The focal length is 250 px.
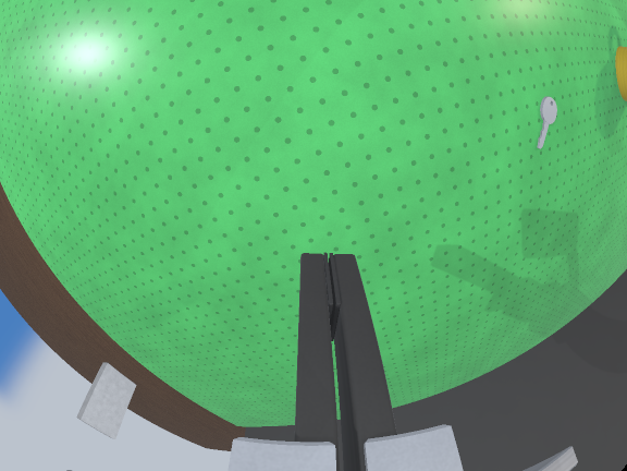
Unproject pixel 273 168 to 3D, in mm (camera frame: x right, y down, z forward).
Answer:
(-24, -41, 148)

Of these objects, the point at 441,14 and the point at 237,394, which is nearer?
the point at 441,14

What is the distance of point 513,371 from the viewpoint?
0.338 m

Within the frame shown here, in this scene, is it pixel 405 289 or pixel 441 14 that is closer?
pixel 441 14

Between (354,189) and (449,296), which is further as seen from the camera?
(449,296)

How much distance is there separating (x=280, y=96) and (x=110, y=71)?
0.405 ft

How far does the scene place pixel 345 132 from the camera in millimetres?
138

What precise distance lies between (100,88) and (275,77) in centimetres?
12.8

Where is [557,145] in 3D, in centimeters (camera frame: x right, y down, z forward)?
(21.5, -7.4, 13.5)

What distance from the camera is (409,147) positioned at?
143mm

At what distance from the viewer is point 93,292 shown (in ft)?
0.683

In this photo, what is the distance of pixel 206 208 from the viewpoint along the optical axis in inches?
6.32

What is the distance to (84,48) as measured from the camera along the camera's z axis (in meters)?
0.088

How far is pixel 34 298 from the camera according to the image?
1243mm

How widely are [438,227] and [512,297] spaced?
16.9cm

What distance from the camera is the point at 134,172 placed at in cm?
14.3

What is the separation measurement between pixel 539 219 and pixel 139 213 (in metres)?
0.350

